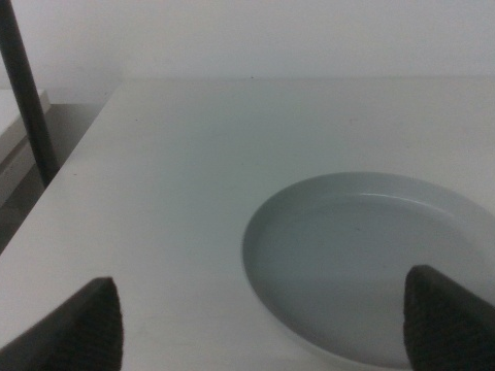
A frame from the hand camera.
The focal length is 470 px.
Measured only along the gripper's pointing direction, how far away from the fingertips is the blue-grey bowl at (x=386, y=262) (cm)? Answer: Roughly 17.9 centimetres ahead of the tips.
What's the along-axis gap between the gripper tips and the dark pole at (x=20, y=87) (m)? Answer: About 0.307 metres along the axis.
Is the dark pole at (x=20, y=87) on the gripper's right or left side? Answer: I'm going with left.
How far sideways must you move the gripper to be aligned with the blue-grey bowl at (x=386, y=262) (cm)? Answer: Looks like 8.8 centimetres right.
